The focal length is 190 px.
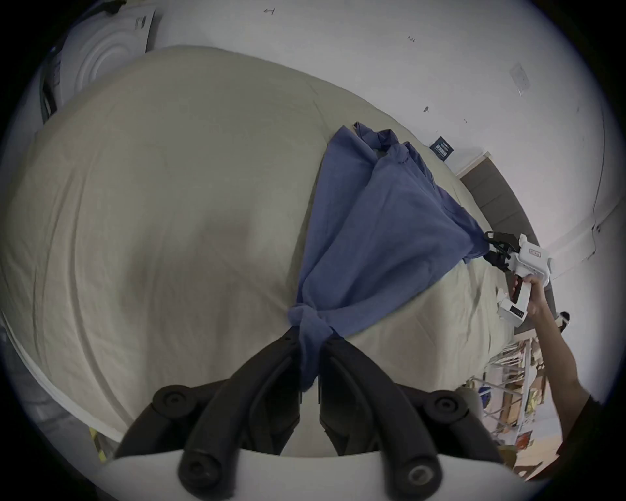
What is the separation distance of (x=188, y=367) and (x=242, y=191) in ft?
0.541

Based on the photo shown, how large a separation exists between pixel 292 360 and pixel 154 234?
14.8 centimetres

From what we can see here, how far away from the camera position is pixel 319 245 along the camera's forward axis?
18.4cm

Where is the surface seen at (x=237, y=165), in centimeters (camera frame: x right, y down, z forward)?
(-8.7, -9.7, 18.4)

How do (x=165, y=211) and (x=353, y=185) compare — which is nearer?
(x=165, y=211)

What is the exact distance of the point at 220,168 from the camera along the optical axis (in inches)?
6.82

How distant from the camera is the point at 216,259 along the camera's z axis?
13.9 cm

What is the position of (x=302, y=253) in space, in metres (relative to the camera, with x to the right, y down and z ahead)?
(-0.010, 0.002, 0.177)

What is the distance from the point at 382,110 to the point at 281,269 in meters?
1.077

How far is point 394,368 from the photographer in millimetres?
168

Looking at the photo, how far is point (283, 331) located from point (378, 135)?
0.408 metres

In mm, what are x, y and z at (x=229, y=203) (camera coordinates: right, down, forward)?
(-81, -46, 163)

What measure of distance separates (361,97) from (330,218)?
3.102ft

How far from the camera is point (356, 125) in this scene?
0.365 meters

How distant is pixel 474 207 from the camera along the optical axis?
0.782 metres

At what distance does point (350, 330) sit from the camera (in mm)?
160

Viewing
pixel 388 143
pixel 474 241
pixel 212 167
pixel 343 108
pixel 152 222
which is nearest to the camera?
pixel 152 222

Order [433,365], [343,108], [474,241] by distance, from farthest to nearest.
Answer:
[343,108] → [474,241] → [433,365]

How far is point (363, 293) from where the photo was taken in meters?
0.183

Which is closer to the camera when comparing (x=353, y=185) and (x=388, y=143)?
(x=353, y=185)

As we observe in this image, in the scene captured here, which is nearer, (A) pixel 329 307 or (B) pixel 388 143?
(A) pixel 329 307

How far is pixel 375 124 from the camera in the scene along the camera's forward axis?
49.3 centimetres

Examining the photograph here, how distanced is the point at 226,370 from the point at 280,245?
4.62 inches
